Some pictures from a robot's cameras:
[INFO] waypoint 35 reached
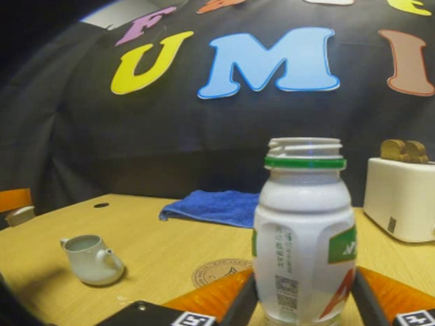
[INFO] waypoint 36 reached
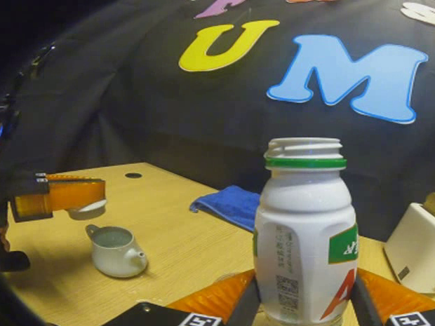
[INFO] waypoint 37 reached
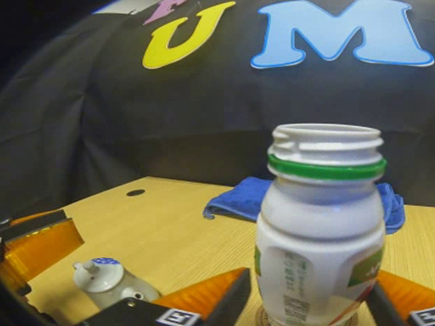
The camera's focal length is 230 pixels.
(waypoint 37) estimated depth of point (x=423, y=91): 0.27 m
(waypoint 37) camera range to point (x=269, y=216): 0.09 m
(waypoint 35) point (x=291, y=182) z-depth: 0.10 m
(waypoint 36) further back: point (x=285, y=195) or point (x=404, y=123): Point (x=404, y=123)
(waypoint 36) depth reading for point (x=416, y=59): 0.33 m
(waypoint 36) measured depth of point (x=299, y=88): 0.51 m
